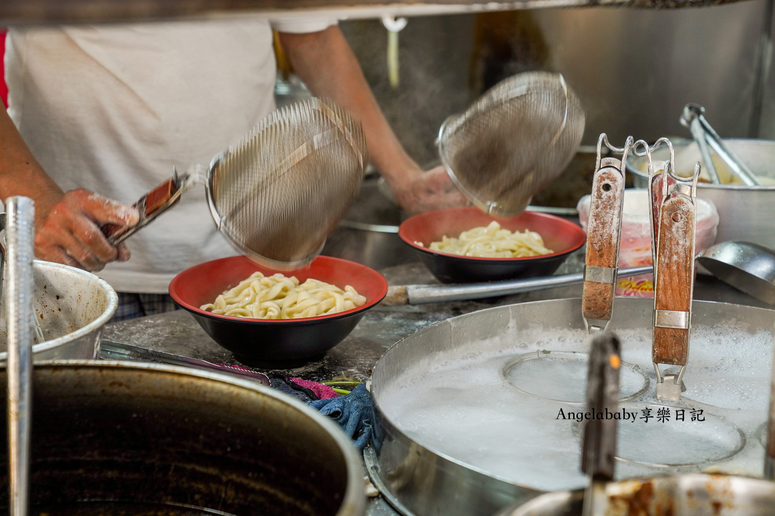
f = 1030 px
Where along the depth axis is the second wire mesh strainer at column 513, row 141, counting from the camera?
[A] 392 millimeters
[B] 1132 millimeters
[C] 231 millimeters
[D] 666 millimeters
B
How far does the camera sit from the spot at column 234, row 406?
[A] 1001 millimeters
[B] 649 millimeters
B
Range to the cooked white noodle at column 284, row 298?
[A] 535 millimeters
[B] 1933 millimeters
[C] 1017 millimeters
C
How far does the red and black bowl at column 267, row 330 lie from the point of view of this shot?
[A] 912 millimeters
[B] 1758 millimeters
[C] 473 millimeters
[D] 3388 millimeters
A
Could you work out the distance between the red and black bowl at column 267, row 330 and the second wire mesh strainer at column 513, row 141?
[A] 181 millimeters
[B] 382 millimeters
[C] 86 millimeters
B
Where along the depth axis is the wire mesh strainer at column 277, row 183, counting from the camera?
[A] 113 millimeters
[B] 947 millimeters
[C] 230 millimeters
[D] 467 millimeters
B
